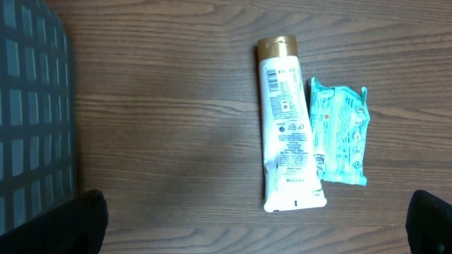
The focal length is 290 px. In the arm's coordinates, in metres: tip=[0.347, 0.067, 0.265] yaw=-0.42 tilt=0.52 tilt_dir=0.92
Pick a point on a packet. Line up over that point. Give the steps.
Packet: at (340, 117)
Where the gripper would land: (223, 141)
Offset right in the picture ≈ 0.144 m
Offset up in the picture ≈ 0.031 m
Picture right, in the arm's axes = (cos(yaw), sin(yaw)) = (cos(-0.42), sin(-0.42)) = (0.913, -0.408)
Picture up, in the arm's axes = (-sin(yaw), cos(yaw)) = (0.408, 0.913)
Move = offset right × picture right + offset up × picture up = 0.144 × (0.913, -0.408) + 0.031 × (0.408, 0.913) = (0.144, -0.030) m
Goal = tip + move = (0.347, 0.067) + (0.144, -0.030) = (0.491, 0.037) m
Distance to move = √(0.144² + (-0.030)²) = 0.147 m
Already lined up (within 0.02 m)? 0.147 ≥ 0.02, so no
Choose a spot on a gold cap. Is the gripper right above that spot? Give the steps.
Gold cap: at (279, 46)
Where the gripper would land: (223, 141)
Offset right in the picture ≈ 0.062 m
Offset up in the picture ≈ 0.113 m
Picture right, in the arm's axes = (cos(yaw), sin(yaw)) = (cos(-0.42), sin(-0.42)) = (0.913, -0.408)
Picture up, in the arm's axes = (-sin(yaw), cos(yaw)) = (0.408, 0.913)
Move = offset right × picture right + offset up × picture up = 0.062 × (0.913, -0.408) + 0.113 × (0.408, 0.913) = (0.103, 0.078) m
Goal = tip + move = (0.347, 0.067) + (0.103, 0.078) = (0.450, 0.145) m
Distance to move = √(0.103² + 0.078²) = 0.129 m
Lined up (within 0.02 m)? 0.129 ≥ 0.02, so no
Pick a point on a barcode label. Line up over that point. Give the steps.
Barcode label: at (271, 73)
Where the gripper would land: (223, 141)
Offset right in the picture ≈ 0.054 m
Offset up in the picture ≈ 0.081 m
Picture right, in the arm's axes = (cos(yaw), sin(yaw)) = (cos(-0.42), sin(-0.42)) = (0.913, -0.408)
Picture up, in the arm's axes = (-sin(yaw), cos(yaw)) = (0.408, 0.913)
Move = offset right × picture right + offset up × picture up = 0.054 × (0.913, -0.408) + 0.081 × (0.408, 0.913) = (0.082, 0.052) m
Goal = tip + move = (0.347, 0.067) + (0.082, 0.052) = (0.429, 0.119) m
Distance to move = √(0.082² + 0.052²) = 0.097 m
Already lined up (within 0.02 m)? 0.097 ≥ 0.02, so no
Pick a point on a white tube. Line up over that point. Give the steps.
White tube: at (292, 186)
Where the gripper would land: (223, 141)
Offset right in the picture ≈ 0.083 m
Offset up in the picture ≈ -0.051 m
Picture right, in the arm's axes = (cos(yaw), sin(yaw)) = (cos(-0.42), sin(-0.42)) = (0.913, -0.408)
Picture up, in the arm's axes = (-sin(yaw), cos(yaw)) = (0.408, 0.913)
Move = offset right × picture right + offset up × picture up = 0.083 × (0.913, -0.408) + (-0.051) × (0.408, 0.913) = (0.055, -0.080) m
Goal = tip + move = (0.347, 0.067) + (0.055, -0.080) = (0.402, -0.013) m
Distance to move = √(0.055² + (-0.080)²) = 0.097 m
Already lined up (within 0.02 m)? 0.097 ≥ 0.02, so no
